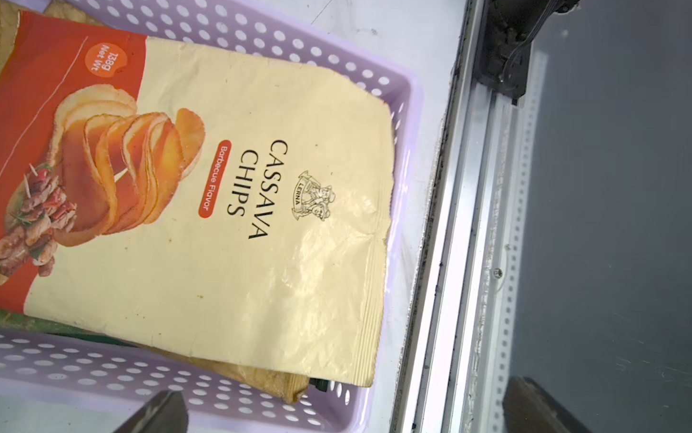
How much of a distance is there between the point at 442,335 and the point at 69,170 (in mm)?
331

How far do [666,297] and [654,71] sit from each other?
1.043 ft

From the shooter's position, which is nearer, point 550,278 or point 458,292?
point 458,292

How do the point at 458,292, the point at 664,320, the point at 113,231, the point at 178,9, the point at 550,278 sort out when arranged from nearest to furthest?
the point at 113,231 → the point at 178,9 → the point at 458,292 → the point at 550,278 → the point at 664,320

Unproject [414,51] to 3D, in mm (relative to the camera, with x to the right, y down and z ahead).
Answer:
(76, -174, 369)

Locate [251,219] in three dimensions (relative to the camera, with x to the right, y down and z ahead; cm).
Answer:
(-6.0, 0.2, 20.1)

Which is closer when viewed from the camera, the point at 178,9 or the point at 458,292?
the point at 178,9

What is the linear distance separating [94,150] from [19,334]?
11.3 cm

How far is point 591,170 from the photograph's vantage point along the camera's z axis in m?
0.436

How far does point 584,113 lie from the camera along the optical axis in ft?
1.480

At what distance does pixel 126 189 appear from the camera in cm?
19.3

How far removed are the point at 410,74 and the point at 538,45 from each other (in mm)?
298

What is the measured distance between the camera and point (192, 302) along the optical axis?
0.606 ft

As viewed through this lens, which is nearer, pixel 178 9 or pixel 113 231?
pixel 113 231

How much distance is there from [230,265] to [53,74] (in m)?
0.169

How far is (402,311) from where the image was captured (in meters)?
0.314

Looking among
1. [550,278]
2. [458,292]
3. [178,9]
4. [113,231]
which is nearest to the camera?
[113,231]

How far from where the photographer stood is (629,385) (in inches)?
15.60

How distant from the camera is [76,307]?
0.173 metres

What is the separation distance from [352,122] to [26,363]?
0.759 feet

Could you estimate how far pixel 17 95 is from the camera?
0.195m

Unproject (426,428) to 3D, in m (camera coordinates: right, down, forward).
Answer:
(0.074, 0.185, 0.303)

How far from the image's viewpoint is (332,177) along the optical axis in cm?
22.0
